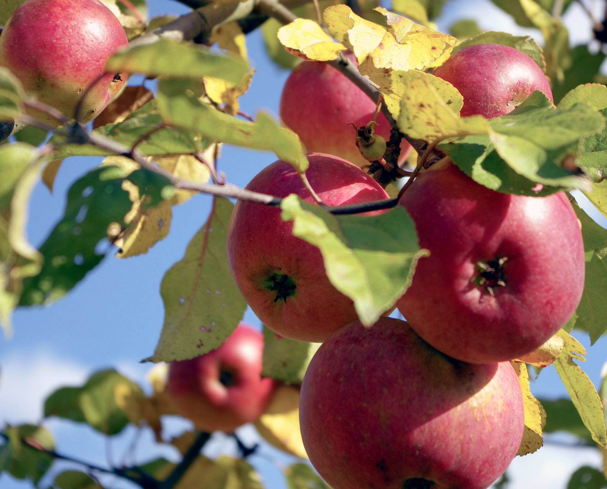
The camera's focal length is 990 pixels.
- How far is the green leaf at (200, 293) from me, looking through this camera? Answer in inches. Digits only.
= 17.5
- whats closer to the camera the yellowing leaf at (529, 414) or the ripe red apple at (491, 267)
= ripe red apple
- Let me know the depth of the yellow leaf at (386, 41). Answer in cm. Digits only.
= 37.5
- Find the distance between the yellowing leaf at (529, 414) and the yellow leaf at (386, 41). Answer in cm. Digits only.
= 15.8
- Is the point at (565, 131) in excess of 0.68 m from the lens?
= Nope
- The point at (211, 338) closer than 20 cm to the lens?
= Nope
